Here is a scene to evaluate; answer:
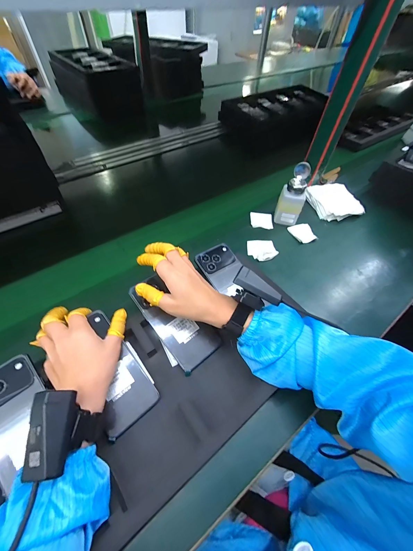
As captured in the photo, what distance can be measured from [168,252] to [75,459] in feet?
0.854

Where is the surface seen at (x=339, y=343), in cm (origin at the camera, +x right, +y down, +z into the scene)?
(16.6, 8.4, 28.6)

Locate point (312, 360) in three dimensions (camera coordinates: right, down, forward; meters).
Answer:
(0.134, 0.107, 0.289)

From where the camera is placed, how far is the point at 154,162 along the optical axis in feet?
4.156

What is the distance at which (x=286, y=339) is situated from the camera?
296 millimetres

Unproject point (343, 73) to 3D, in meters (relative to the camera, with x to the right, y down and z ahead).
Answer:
(0.266, -0.391, 0.446)

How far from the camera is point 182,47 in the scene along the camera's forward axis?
1.097m

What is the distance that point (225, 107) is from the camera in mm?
879

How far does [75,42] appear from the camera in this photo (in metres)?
1.646

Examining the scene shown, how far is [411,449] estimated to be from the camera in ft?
0.708

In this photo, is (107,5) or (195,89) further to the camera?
(107,5)

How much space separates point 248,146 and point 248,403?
910 millimetres

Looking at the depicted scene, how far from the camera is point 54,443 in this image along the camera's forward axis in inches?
8.15

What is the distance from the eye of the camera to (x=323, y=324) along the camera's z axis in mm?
312

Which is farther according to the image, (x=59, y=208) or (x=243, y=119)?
(x=243, y=119)

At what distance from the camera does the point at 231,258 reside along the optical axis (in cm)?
44.2

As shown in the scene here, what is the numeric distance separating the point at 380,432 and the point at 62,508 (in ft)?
1.001

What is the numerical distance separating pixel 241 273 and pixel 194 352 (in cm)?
14.3

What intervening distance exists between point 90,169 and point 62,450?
0.710 m

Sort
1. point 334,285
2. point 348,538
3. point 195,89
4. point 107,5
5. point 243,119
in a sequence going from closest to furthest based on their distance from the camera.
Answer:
1. point 348,538
2. point 334,285
3. point 243,119
4. point 195,89
5. point 107,5

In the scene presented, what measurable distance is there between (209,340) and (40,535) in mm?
252

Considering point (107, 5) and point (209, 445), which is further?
point (107, 5)

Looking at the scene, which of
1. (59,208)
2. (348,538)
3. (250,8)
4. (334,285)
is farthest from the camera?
(250,8)
